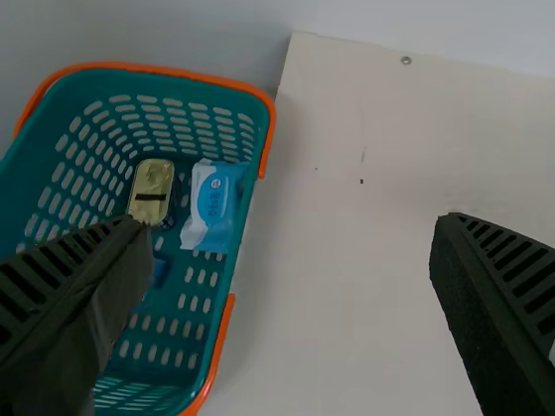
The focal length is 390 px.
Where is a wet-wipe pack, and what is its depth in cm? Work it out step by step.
Position in the image: (208, 228)
Endpoints: (204, 251), (220, 162)
Apparent span = √((220 - 204)² + (251 - 162)²) = 90 px
Physical span ≈ 13.2 cm
Distance from the camera = focal length × physical span / apparent span = 390 × 13.2 / 90 = 57.2 cm
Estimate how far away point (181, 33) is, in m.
0.600
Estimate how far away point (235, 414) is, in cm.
37.1
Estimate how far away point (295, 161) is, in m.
0.488
